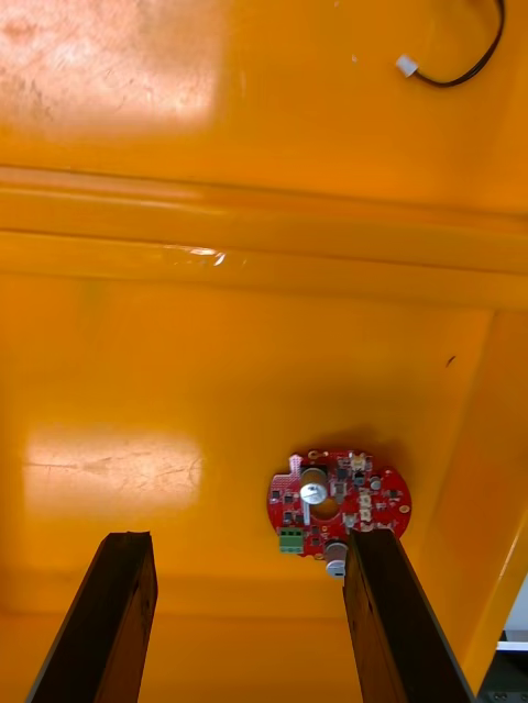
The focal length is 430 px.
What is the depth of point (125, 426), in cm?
25.9
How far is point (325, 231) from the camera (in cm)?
16.0
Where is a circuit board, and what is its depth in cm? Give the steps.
Position in the image: (354, 489)
Endpoints: (270, 517), (402, 479)
Size in pixels = √((402 − 270)² + (517 − 479)²) = 137 px
Real size ≈ 8.8 cm
Distance = focal length × real size / size in pixels = 430 × 8.8 / 137 = 27.6 cm
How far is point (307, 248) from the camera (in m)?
0.162
